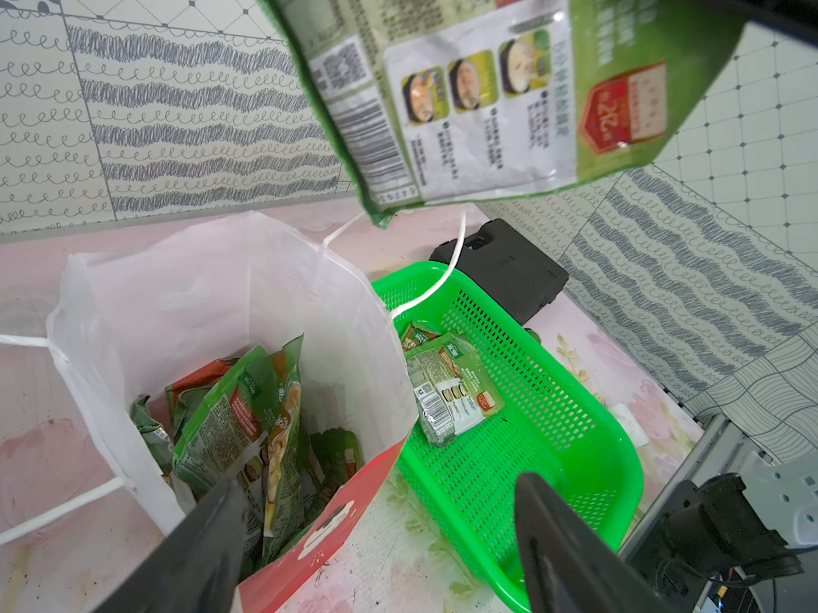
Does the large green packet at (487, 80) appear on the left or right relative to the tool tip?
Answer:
right
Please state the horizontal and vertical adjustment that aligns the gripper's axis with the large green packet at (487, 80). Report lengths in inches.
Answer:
1.5 in to the right, 3.5 in up
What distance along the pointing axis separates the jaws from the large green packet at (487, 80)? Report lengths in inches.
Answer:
roughly 3.4 in
